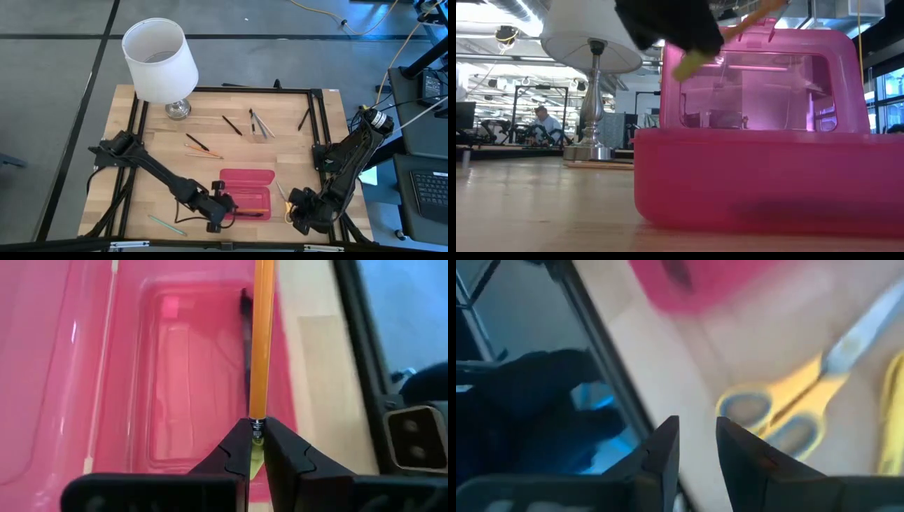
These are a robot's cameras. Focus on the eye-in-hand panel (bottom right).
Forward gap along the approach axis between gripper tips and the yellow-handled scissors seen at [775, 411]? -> Approx. 5.7 cm.
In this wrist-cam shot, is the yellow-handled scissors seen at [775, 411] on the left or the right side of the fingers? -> right
